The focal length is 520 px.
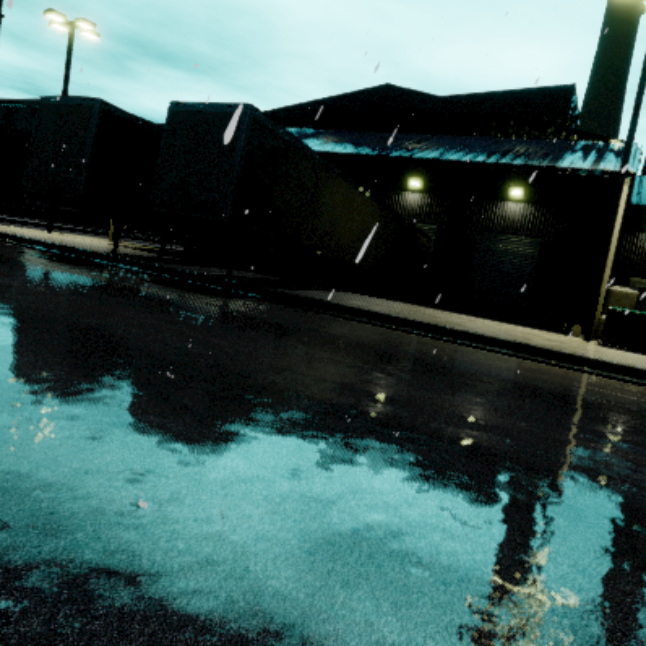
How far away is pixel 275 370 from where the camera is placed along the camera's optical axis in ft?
19.8

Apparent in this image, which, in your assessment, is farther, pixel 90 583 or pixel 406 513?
pixel 406 513

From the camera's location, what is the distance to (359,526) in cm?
281

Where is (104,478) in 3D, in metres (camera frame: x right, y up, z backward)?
(-1.19, -0.85, -2.92)

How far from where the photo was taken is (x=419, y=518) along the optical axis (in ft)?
9.86

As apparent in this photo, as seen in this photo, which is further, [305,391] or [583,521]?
[305,391]

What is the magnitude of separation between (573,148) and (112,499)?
74.4 ft

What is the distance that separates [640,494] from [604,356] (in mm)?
8108

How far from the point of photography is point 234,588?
216 centimetres

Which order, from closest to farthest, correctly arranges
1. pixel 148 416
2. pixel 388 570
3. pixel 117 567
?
pixel 117 567
pixel 388 570
pixel 148 416

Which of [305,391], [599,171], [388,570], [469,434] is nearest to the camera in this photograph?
[388,570]

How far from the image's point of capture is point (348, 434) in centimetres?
426

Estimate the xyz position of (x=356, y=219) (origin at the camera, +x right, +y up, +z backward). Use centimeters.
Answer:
(120, 363, -1811)

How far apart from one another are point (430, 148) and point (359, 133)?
19.8 feet

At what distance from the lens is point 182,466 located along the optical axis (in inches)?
126

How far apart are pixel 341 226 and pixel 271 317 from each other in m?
7.56

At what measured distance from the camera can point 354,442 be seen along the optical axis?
4.09 m

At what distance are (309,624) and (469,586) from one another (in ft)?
2.75

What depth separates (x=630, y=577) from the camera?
2714 mm

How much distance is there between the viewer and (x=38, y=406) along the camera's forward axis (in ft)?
12.5

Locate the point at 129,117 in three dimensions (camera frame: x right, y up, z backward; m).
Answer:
(-5.61, 5.99, -15.20)

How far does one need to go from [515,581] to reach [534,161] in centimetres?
1861

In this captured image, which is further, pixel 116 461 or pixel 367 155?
pixel 367 155
